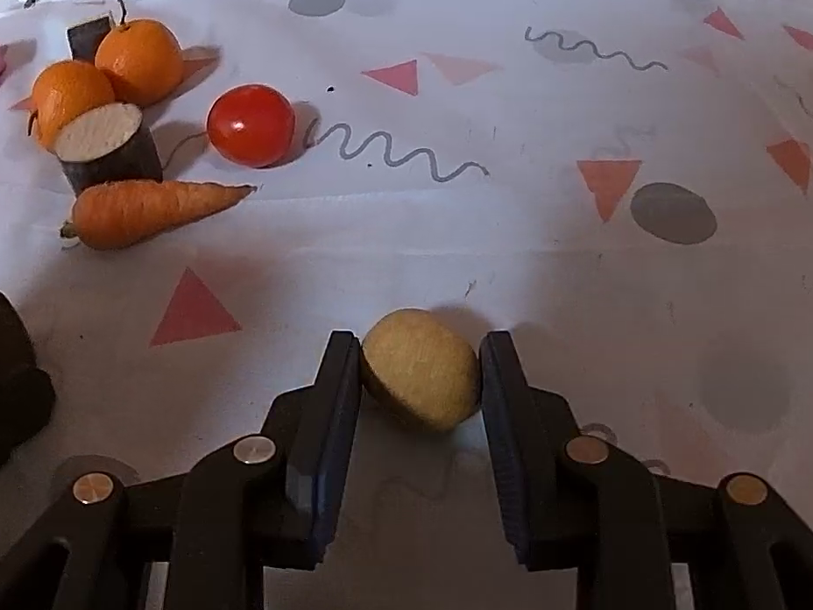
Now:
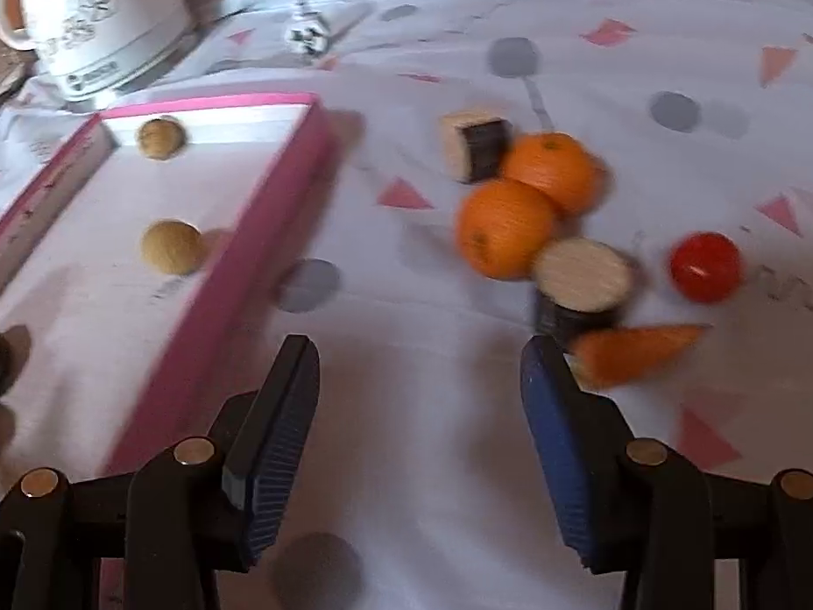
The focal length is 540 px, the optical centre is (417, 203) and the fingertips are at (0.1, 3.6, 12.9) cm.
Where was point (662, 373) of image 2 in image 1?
[175, 235]
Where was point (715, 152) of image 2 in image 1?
[344, 30]
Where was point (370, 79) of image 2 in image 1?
[52, 11]
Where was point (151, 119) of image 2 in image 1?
out of view
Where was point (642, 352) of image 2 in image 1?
[139, 207]
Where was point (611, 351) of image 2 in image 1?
[98, 204]
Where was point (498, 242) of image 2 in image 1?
[46, 115]
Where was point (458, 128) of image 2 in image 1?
[67, 30]
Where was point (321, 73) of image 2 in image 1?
[19, 12]
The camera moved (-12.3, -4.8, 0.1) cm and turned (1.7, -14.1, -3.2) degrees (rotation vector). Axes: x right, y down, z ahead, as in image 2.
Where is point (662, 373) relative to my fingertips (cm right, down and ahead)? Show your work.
Same point in image 1: (175, 235)
Lens distortion: too large to triangulate
Estimated depth ≈ 17.1 cm
Right of the camera ≈ 8.7 cm
Down from the camera ≈ 6.1 cm
From the fingertips = (right, down, depth) − fingertips = (8.7, 6.1, 17.1) − (0.1, 3.6, 12.9) = (8.6, 2.5, 4.2) cm
Between the fingers? no
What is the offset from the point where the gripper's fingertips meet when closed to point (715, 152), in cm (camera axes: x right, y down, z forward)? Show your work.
Same point in image 1: (344, 30)
Lens distortion: too large to triangulate
Estimated depth ≈ 24.8 cm
Right of the camera ≈ 15.4 cm
Down from the camera ≈ -2.6 cm
From the fingertips = (right, down, depth) − fingertips = (15.4, -2.6, 24.8) − (0.1, 3.6, 12.9) = (15.3, -6.2, 11.9) cm
Between the fingers? no
